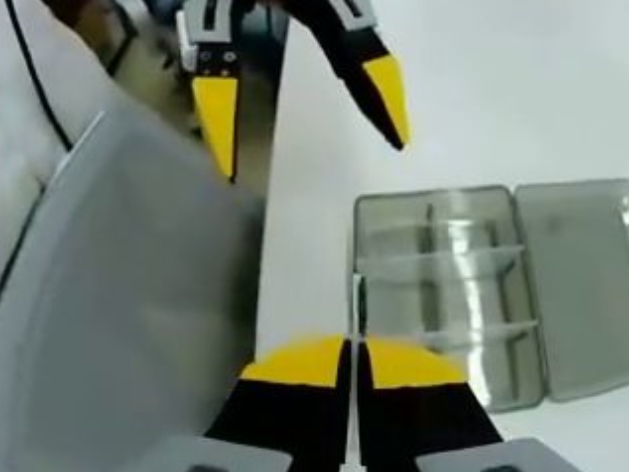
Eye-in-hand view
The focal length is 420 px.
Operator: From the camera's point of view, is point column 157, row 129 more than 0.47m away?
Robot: no
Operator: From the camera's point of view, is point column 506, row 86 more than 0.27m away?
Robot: yes
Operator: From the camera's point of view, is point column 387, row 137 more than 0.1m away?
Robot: yes
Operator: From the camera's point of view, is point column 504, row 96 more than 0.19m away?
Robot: yes
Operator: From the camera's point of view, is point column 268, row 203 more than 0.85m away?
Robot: no
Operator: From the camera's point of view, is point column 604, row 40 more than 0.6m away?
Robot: no
